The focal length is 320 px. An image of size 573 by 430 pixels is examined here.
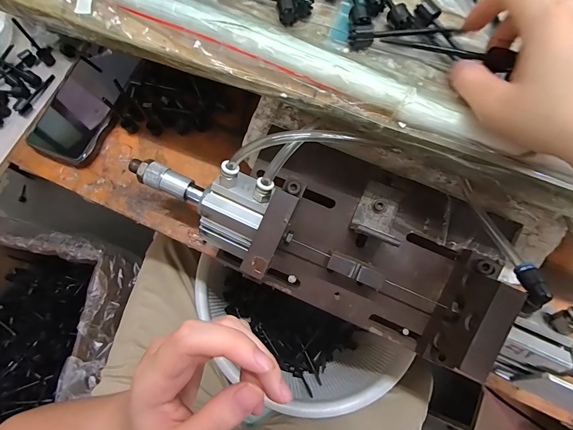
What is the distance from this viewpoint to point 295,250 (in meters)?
0.317

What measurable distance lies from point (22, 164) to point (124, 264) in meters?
0.308

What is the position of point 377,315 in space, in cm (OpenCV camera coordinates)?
(8.6, 9.6, 31.4)

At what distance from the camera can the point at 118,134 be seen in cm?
36.6

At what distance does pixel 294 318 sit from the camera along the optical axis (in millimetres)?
561

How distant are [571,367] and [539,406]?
0.367ft

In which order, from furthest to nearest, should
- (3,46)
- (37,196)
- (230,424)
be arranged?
(37,196)
(3,46)
(230,424)

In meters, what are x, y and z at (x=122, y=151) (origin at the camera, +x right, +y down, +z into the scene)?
(-0.192, -0.074, 0.362)

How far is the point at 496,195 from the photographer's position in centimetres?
31.9

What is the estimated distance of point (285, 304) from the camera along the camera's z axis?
567mm

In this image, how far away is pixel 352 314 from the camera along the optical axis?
31.4cm

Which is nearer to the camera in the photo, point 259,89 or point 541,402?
point 259,89

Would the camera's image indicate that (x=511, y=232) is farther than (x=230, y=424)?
Yes

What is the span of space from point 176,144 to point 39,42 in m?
0.215

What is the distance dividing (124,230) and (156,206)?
102.1 cm

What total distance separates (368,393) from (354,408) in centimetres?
2.9

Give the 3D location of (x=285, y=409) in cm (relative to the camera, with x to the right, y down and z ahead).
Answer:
(-0.2, 28.1, 46.6)

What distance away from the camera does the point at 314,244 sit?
12.39 inches

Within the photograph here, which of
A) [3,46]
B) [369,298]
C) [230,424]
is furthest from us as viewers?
[3,46]

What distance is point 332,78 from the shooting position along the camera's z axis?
22.1 cm

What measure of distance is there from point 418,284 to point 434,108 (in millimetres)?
164

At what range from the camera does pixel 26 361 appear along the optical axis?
0.616 metres

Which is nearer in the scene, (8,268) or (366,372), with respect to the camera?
(366,372)
